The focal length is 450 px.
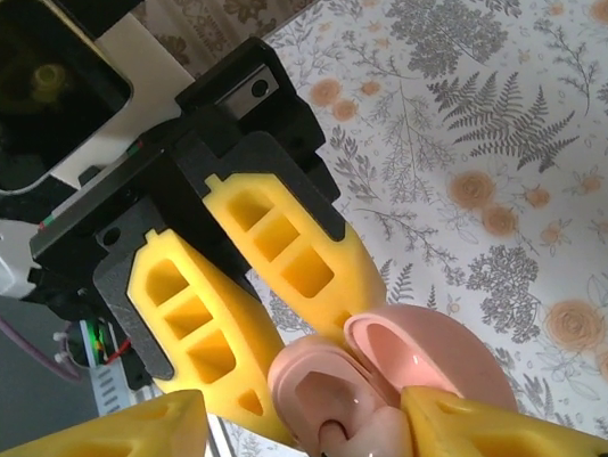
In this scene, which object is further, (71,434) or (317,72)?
(317,72)

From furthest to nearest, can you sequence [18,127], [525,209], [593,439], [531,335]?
[525,209], [531,335], [18,127], [593,439]

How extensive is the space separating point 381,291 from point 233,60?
84 millimetres

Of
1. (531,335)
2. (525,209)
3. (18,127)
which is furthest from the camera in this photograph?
(525,209)

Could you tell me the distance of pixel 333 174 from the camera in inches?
19.26

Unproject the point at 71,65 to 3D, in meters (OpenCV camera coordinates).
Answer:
(-0.047, -0.033, 0.090)

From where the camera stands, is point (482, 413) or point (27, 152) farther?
point (27, 152)

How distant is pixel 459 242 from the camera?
411 millimetres

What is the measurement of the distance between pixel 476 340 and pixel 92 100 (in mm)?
98

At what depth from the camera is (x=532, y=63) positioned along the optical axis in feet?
1.507

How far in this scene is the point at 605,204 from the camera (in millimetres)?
381

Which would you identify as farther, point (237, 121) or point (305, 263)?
point (237, 121)

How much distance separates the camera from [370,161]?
0.480 meters

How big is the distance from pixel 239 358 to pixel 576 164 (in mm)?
405

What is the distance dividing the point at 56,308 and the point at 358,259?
38.8 cm

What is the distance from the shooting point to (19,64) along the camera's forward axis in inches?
3.25

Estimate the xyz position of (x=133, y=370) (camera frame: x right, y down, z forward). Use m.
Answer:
(-0.181, 0.151, 0.465)

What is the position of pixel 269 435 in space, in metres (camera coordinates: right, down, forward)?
(-0.008, 0.048, 0.101)

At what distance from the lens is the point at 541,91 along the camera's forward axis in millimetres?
443

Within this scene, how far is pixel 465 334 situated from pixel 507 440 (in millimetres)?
22

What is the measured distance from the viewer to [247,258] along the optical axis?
0.113 meters

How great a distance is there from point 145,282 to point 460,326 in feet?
0.256

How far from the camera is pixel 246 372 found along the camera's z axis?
0.345 ft
